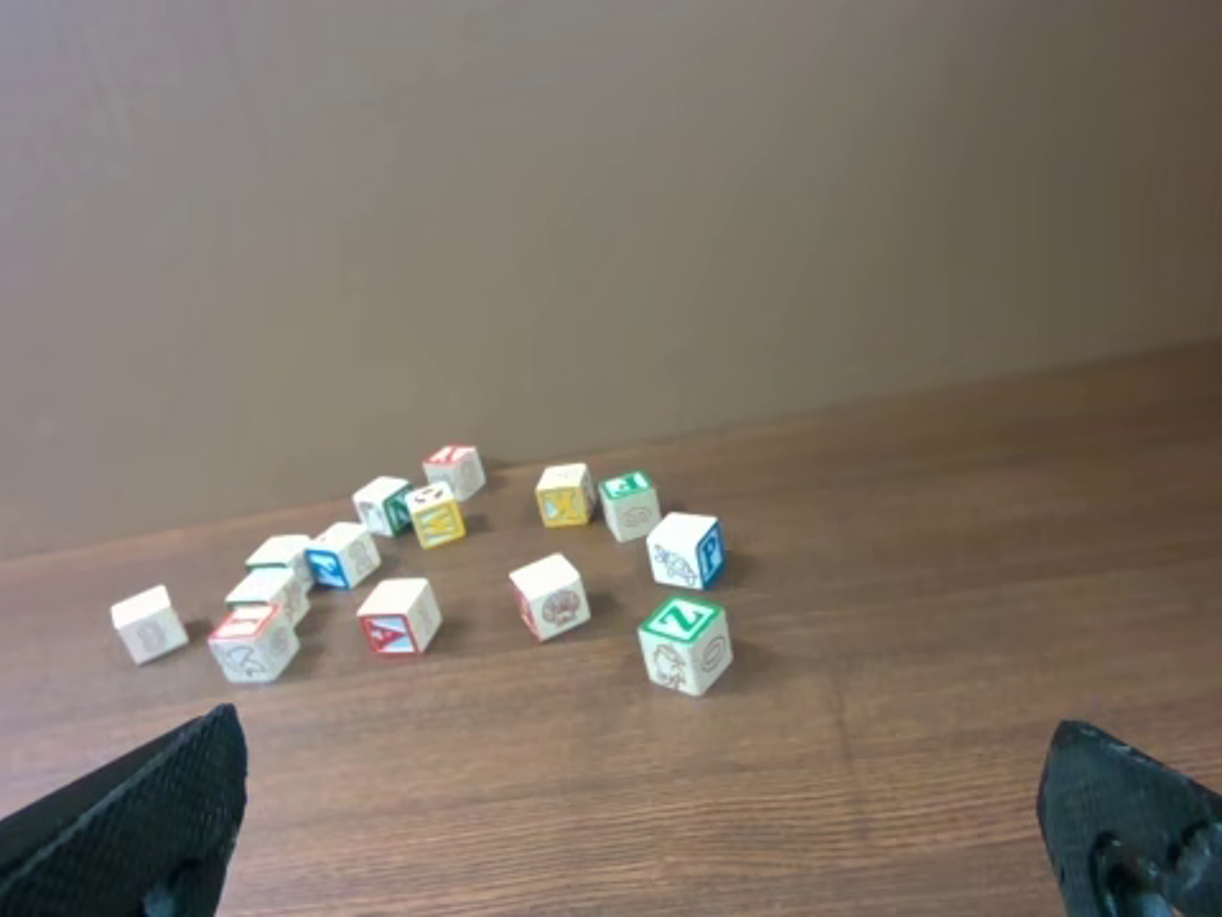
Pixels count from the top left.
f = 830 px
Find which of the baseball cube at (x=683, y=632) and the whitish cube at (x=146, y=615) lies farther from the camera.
the whitish cube
